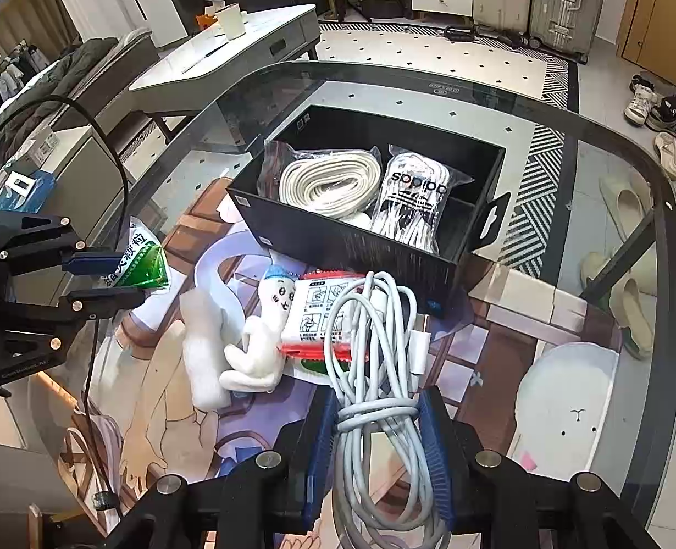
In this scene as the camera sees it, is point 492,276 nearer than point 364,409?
No

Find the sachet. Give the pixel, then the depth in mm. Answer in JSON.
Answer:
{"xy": [141, 266], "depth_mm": 194}

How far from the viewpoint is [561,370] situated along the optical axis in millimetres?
196

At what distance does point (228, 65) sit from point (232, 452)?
1.01 meters

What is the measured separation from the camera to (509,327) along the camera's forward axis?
22.1cm

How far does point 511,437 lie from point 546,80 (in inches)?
59.13

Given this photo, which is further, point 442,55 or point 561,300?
point 442,55

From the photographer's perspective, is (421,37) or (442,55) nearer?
(442,55)

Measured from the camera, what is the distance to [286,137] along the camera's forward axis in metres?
0.27

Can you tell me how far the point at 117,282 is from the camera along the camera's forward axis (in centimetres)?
19.3

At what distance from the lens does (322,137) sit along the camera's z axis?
307mm

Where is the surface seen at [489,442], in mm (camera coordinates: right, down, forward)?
(99, 109, 186)

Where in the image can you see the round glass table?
[658,241]

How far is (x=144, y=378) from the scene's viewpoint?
261 mm

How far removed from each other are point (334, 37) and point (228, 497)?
200.9cm

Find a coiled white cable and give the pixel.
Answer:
(377, 351)

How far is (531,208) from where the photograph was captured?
29.76 inches

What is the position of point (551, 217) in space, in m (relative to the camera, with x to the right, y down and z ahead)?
(0.535, -0.161, 0.728)

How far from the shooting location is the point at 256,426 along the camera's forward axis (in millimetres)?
223

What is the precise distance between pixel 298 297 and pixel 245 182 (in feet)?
0.33
